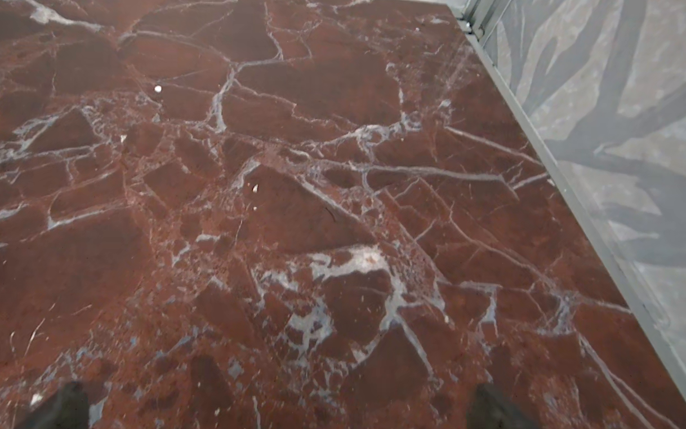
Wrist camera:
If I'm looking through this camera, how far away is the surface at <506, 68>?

Approximately 512 mm.

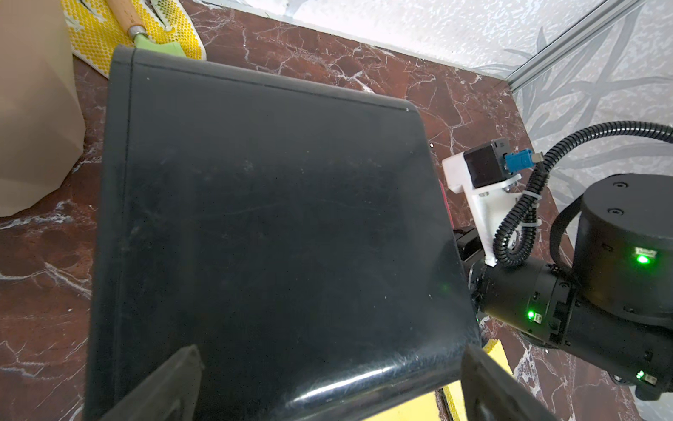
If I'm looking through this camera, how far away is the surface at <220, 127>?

Approximately 139 mm.

